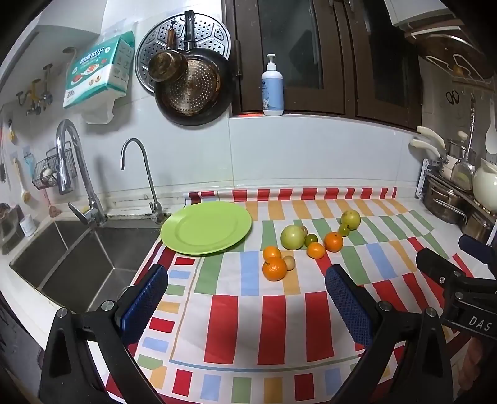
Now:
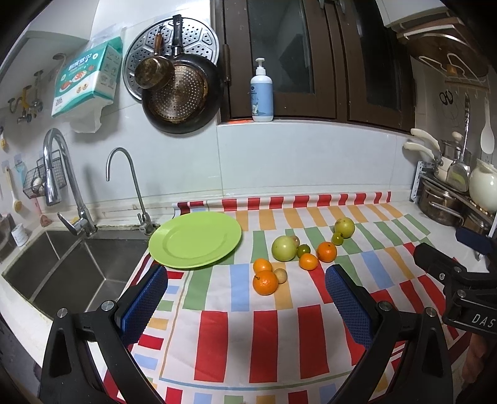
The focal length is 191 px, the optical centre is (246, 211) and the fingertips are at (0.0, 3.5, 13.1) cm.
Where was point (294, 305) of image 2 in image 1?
[301, 291]
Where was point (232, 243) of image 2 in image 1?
[242, 232]
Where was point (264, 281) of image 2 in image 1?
[274, 267]
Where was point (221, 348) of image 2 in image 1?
[230, 331]
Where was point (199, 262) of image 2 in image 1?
[210, 249]
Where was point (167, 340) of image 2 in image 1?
[178, 323]
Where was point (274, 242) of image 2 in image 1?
[283, 231]
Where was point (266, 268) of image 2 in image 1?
[276, 255]
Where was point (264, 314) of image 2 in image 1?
[272, 298]
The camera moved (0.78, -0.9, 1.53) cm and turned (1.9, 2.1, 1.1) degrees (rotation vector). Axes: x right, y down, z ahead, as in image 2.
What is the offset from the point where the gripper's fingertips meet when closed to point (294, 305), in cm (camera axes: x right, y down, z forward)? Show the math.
Same point in image 1: (301, 291)
Lens distortion: too large to triangulate
Estimated depth ≈ 26.6 cm
Right of the camera ≈ 7.5 cm
Down from the camera ≈ 14.7 cm
From the fingertips = (right, down, depth) − fingertips = (7.5, 14.7, 26.6) − (0.0, 3.5, 13.1) = (7.5, 11.2, 13.5) cm
Between the fingers? no
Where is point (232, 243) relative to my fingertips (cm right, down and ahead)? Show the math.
Same point in image 1: (242, 232)
Lens distortion: small
Without the rotation = (242, 232) rotated by (-1.9, -2.1, -1.1) degrees = (235, 239)
Disparity in y = 239 − 243 = -4 px, too small to triangulate
Estimated depth ≈ 39.6 cm
Right of the camera ≈ -2.9 cm
Down from the camera ≈ 6.8 cm
From the fingertips = (right, down, depth) − fingertips = (-2.9, 6.8, 39.6) − (0.0, 3.5, 13.1) = (-2.9, 3.3, 26.5) cm
Between the fingers? no
